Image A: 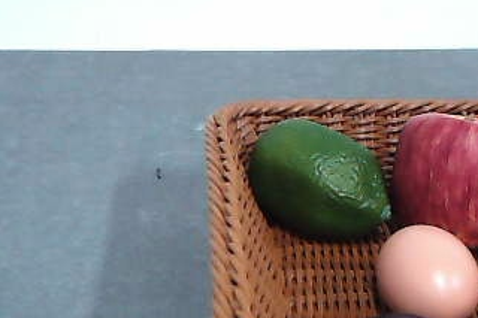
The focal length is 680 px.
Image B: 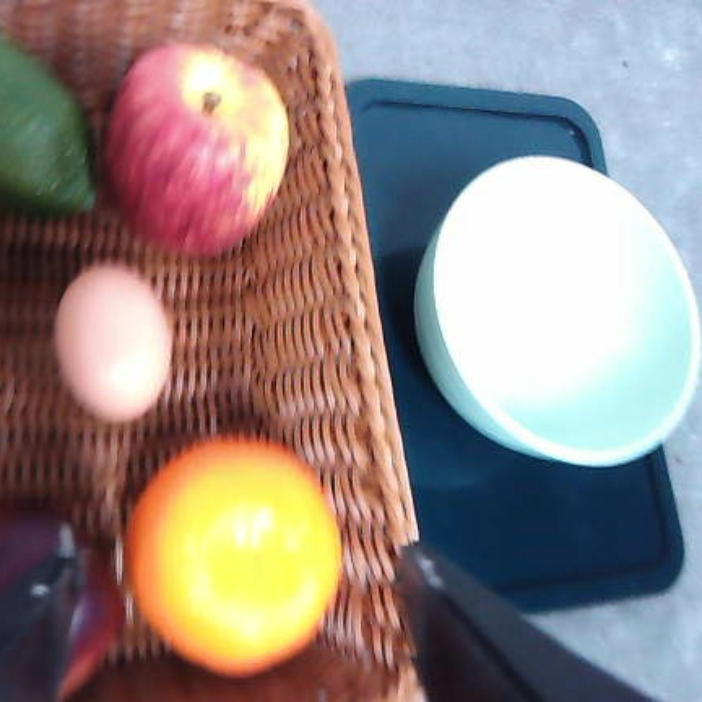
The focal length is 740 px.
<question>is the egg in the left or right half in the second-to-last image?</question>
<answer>Right</answer>
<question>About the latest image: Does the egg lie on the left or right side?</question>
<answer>Left</answer>
